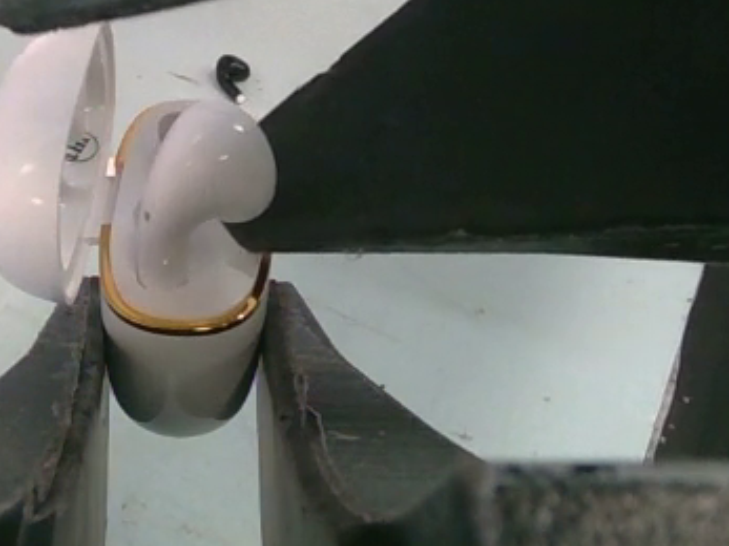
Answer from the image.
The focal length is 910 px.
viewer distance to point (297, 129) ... 11.4 cm.
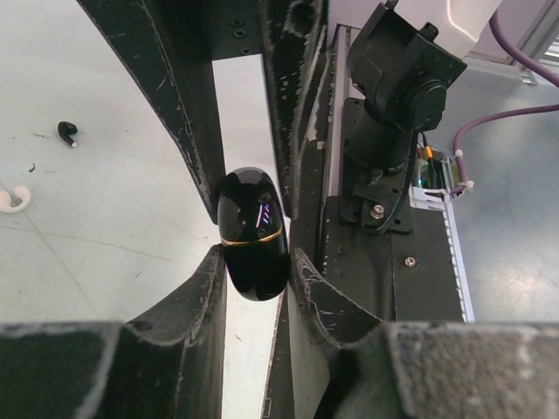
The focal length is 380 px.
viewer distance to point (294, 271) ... 11.7 cm.
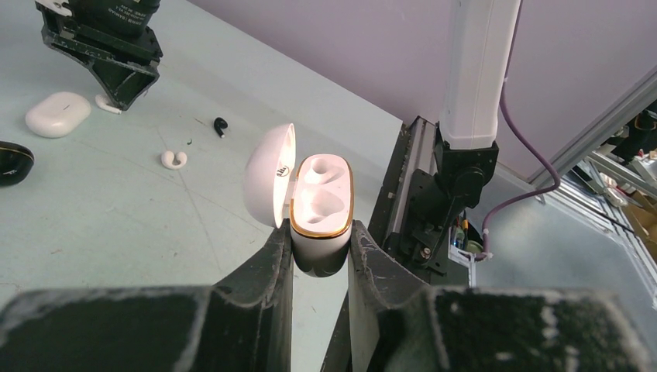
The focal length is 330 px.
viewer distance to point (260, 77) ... 59.1 cm.
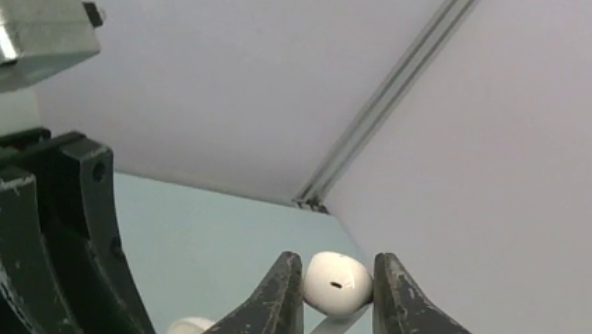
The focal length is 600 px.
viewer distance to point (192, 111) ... 89.0 cm.
